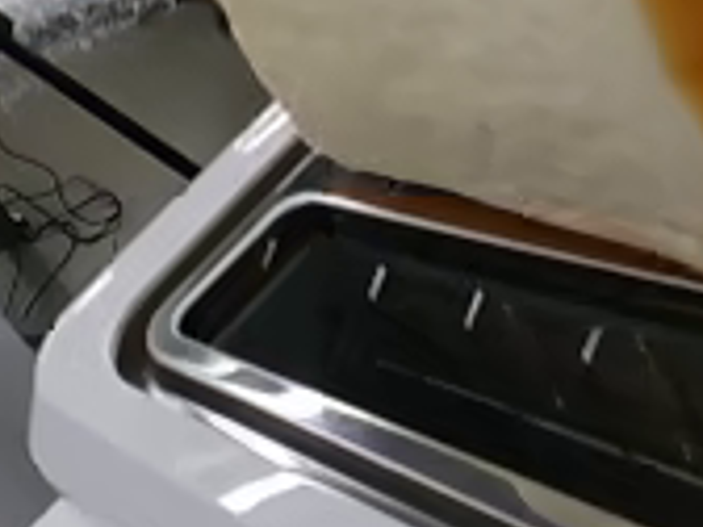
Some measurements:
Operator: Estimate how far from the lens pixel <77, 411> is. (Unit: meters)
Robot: 0.225 m.
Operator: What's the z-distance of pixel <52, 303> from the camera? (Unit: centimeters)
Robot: Roughly 251.8 cm from the viewpoint.
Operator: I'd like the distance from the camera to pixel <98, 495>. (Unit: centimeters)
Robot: It's 22.4 cm away.
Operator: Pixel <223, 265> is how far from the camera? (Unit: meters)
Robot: I'd say 0.241 m.
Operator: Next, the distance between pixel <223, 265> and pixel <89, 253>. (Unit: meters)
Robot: That's roughly 2.408 m.
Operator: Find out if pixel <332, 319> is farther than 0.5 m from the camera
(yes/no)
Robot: No
